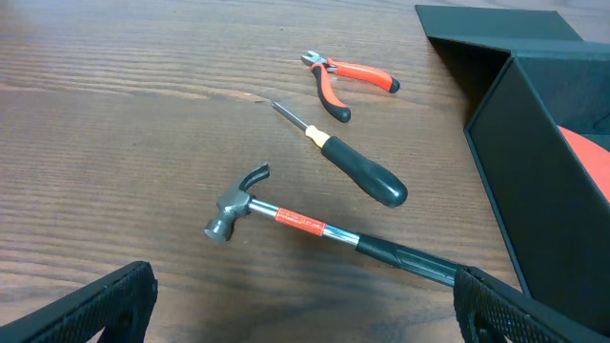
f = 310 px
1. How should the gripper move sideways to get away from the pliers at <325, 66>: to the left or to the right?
left
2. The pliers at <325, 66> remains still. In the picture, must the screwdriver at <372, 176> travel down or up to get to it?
up
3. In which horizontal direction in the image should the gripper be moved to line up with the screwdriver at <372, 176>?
right
